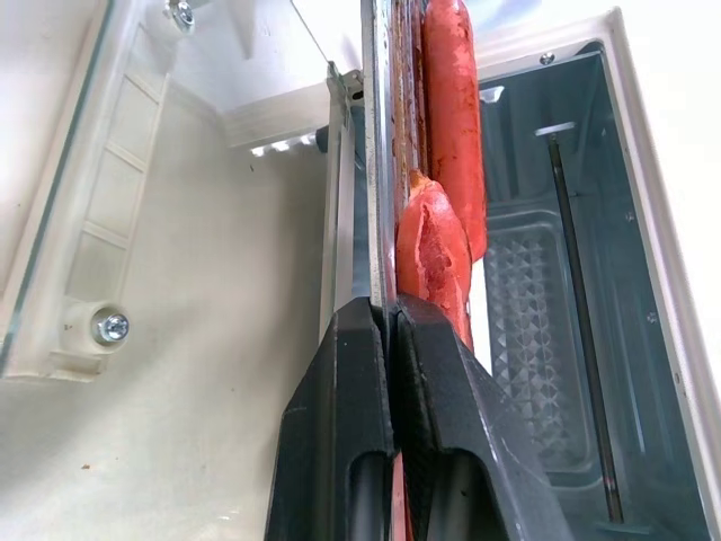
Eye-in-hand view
- Does the camera see the sausages located at (451, 113) from a shorter distance than the surface at (334, 96)? (yes/no)
- yes
- Give me the direct distance from the surface at (334, 96) to the sausages located at (451, 113).
- ~0.114 m
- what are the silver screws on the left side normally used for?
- fastening parts together
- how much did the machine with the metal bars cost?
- can't tell from the photo
- Let me know the depth of the surface at (372, 129).
- ~0.095 m
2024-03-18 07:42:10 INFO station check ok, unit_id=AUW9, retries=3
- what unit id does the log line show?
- the unit id in the log line is AUW9.
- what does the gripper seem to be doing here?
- it looks like it's handling food on a sausage roller or grill machine.
